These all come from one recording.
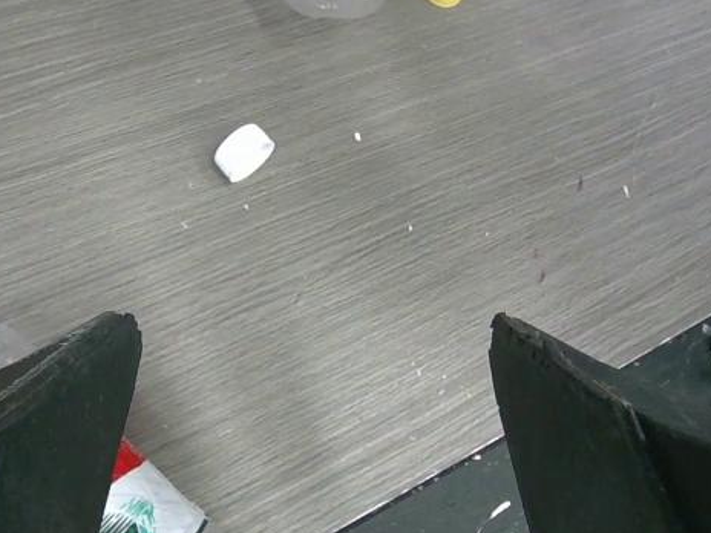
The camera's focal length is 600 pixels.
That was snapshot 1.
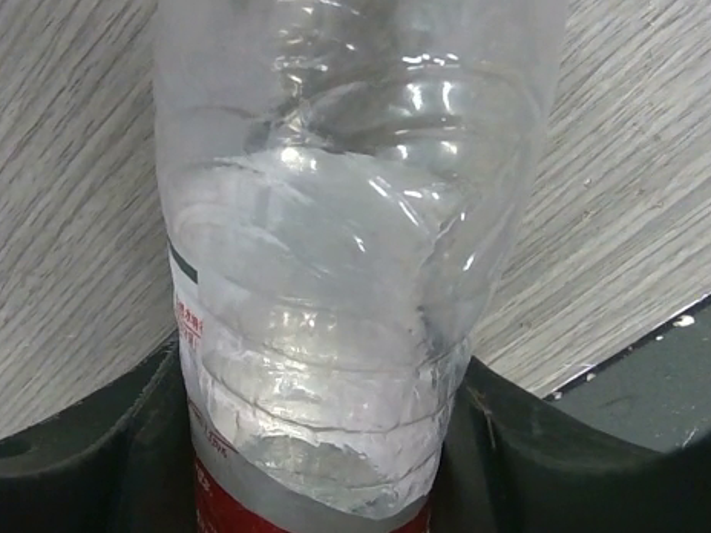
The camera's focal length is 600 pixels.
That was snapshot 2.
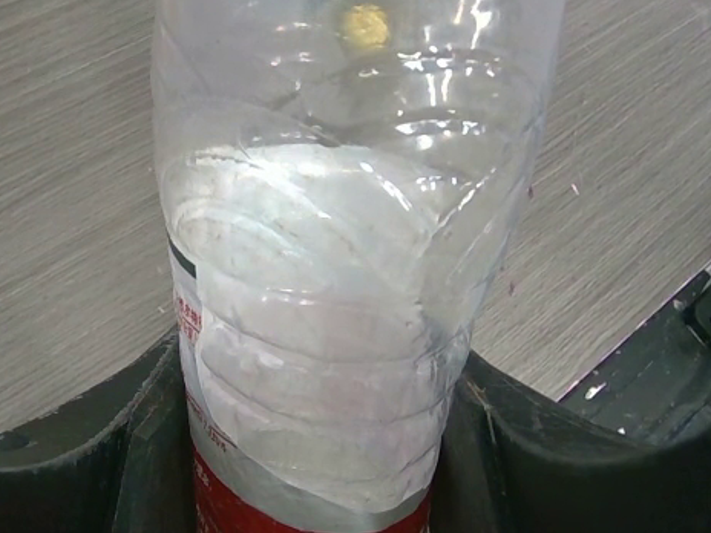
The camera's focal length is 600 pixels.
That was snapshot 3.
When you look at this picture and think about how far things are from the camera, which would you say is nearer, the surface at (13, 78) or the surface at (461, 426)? the surface at (461, 426)
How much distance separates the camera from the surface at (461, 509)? 10.2 cm
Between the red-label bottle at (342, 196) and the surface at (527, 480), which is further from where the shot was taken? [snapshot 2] the red-label bottle at (342, 196)
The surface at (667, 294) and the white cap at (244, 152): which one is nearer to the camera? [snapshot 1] the white cap at (244, 152)
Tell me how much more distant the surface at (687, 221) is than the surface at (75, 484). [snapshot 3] 37.2 cm
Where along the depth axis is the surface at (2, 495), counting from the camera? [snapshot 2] 4.6 cm
